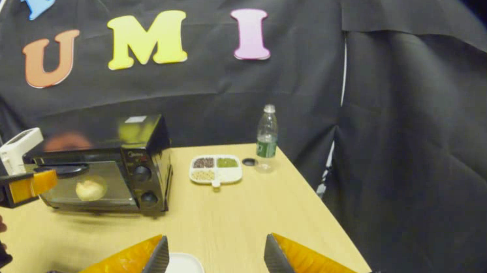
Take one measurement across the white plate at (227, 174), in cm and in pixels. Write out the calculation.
Actual size ≈ 15.7 cm
Edge pixels: (188, 171), (241, 171)
Size in the image = 241 - 188 = 53 px
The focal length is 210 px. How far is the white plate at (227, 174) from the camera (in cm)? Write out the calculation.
Depth = focal length · actual size / size in the image = 210 · 15.7 / 53 = 62.2 cm
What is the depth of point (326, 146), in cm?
101.3
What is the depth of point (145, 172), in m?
0.398
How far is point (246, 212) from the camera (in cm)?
47.1
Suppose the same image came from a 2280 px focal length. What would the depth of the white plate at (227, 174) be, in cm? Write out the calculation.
Depth = focal length · actual size / size in the image = 2280 · 15.7 / 53 = 675.4 cm
